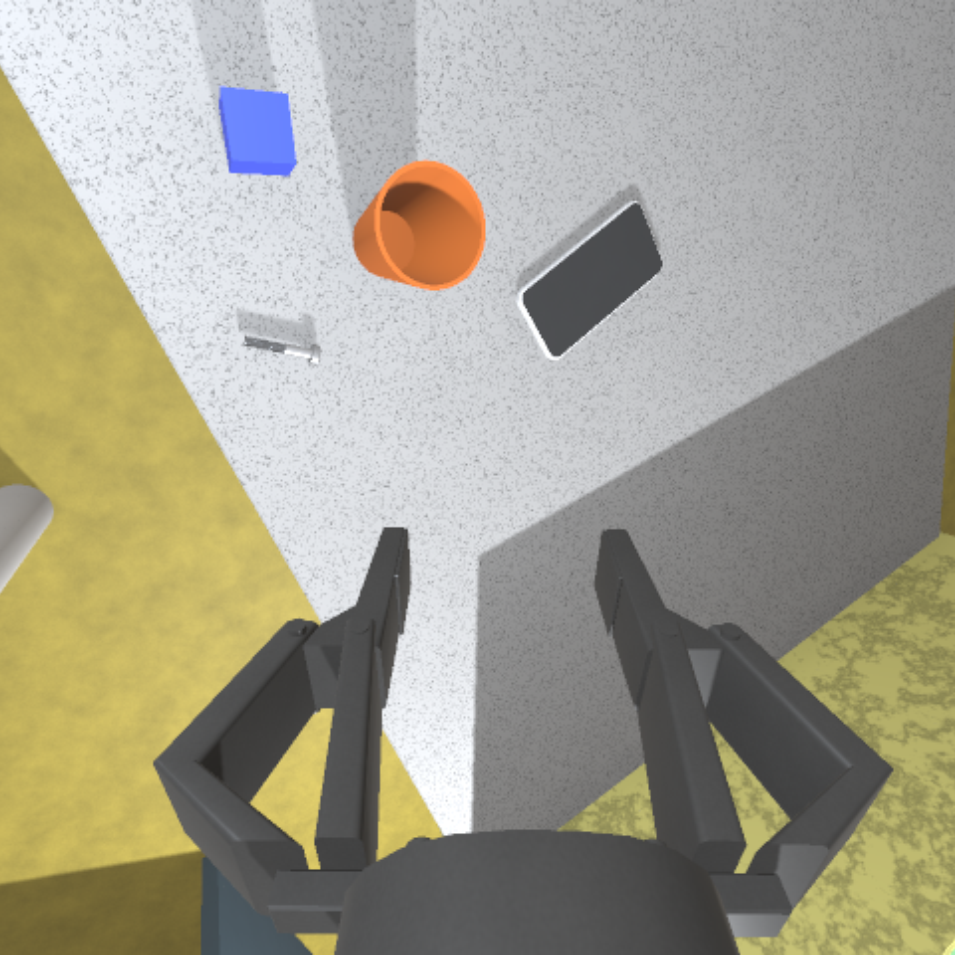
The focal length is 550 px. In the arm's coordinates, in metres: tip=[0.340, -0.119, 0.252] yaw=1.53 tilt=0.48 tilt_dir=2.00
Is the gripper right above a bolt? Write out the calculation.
Bolt: at (287, 349)
Spot straight below the gripper: (328, 405)
Gap right in the picture ~ -0.028 m
Gap up in the picture ~ 0.045 m
Picture right, in the arm's axes = (cos(yaw), sin(yaw)) = (cos(1.53), sin(1.53)) = (0.041, 0.999)
Picture up, in the arm's axes = (-sin(yaw), cos(yaw)) = (-0.999, 0.041)
Move = gap right * picture right + gap up * picture up = -0.028 * (0.041, 0.999) + 0.045 * (-0.999, 0.041) = (-0.046, -0.026) m
New position = tip + move = (0.340, -0.119) + (-0.046, -0.026) = (0.294, -0.145) m
Distance to move = sqrt((-0.046)**2 + (-0.026)**2) = 0.053 m
Lined up (within 0.02 m)? 0.053 >= 0.02, so no
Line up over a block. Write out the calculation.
Block: at (257, 132)
Spot straight below the gripper: (328, 405)
Gap right in the picture ~ -0.038 m
Gap up in the picture ~ 0.176 m
Picture right, in the arm's axes = (cos(yaw), sin(yaw)) = (cos(1.53), sin(1.53)) = (0.041, 0.999)
Picture up, in the arm's axes = (-sin(yaw), cos(yaw)) = (-0.999, 0.041)
Move = gap right * picture right + gap up * picture up = -0.038 * (0.041, 0.999) + 0.176 * (-0.999, 0.041) = (-0.177, -0.031) m
New position = tip + move = (0.340, -0.119) + (-0.177, -0.031) = (0.163, -0.150) m
Distance to move = sqrt((-0.177)**2 + (-0.031)**2) = 0.180 m
Lined up to begin with (within 0.02 m)? 0.180 >= 0.02, so no
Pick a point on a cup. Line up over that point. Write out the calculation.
Cup: at (422, 227)
Spot straight below the gripper: (328, 405)
Gap right in the picture ~ 0.073 m
Gap up in the picture ~ 0.131 m
Picture right, in the arm's axes = (cos(yaw), sin(yaw)) = (cos(1.53), sin(1.53)) = (0.041, 0.999)
Picture up, in the arm's axes = (-sin(yaw), cos(yaw)) = (-0.999, 0.041)
Move = gap right * picture right + gap up * picture up = 0.073 * (0.041, 0.999) + 0.131 * (-0.999, 0.041) = (-0.128, 0.078) m
New position = tip + move = (0.340, -0.119) + (-0.128, 0.078) = (0.212, -0.041) m
Distance to move = sqrt((-0.128)**2 + 0.078**2) = 0.150 m
Lined up to begin with (within 0.02 m)? 0.150 >= 0.02, so no
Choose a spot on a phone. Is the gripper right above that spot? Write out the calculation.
Phone: at (591, 281)
Spot straight below the gripper: (328, 405)
Gap right in the picture ~ 0.239 m
Gap up in the picture ~ 0.100 m
Picture right, in the arm's axes = (cos(yaw), sin(yaw)) = (cos(1.53), sin(1.53)) = (0.041, 0.999)
Picture up, in the arm's axes = (-sin(yaw), cos(yaw)) = (-0.999, 0.041)
Move = gap right * picture right + gap up * picture up = 0.239 * (0.041, 0.999) + 0.100 * (-0.999, 0.041) = (-0.090, 0.243) m
New position = tip + move = (0.340, -0.119) + (-0.090, 0.243) = (0.250, 0.124) m
Distance to move = sqrt((-0.090)**2 + 0.243**2) = 0.259 m
Lined up (within 0.02 m)? 0.259 >= 0.02, so no
